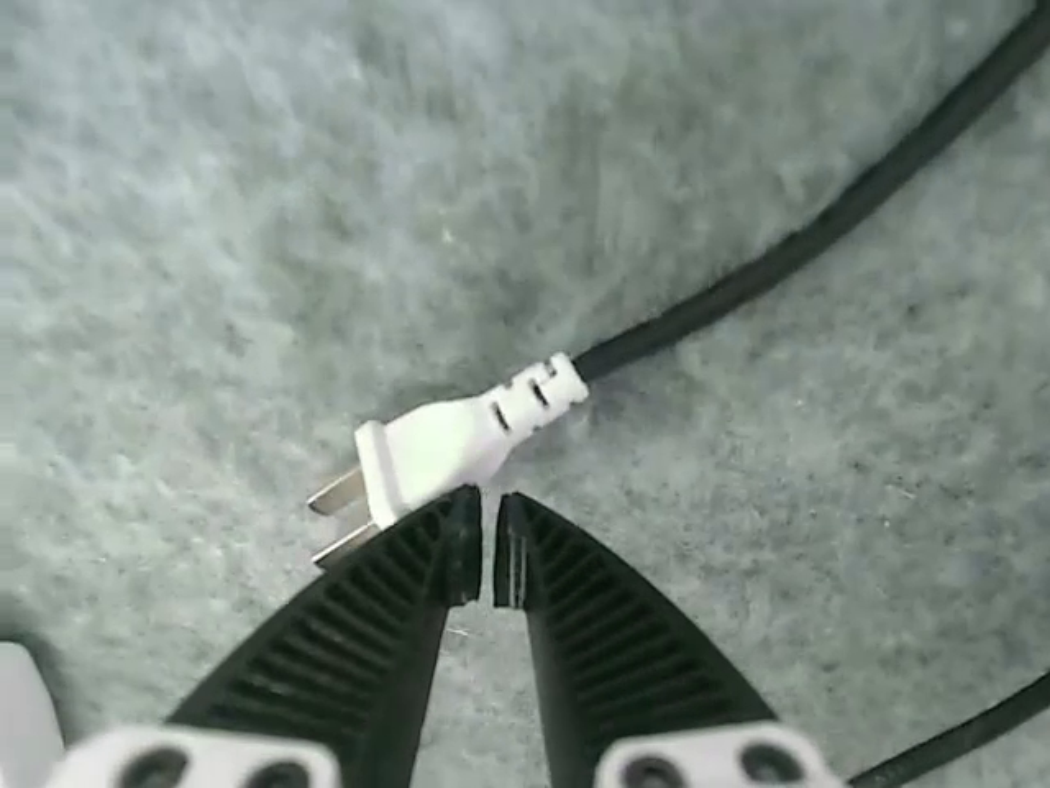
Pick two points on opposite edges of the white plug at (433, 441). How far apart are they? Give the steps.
Physical size ≈ 1.6 cm
Opposite edges: (416, 409), (457, 486)
Apparent size = √((457 - 416)² + (486 - 409)²) = 87 px
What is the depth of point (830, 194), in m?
0.116
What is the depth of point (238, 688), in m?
0.084
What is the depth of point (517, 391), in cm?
12.5
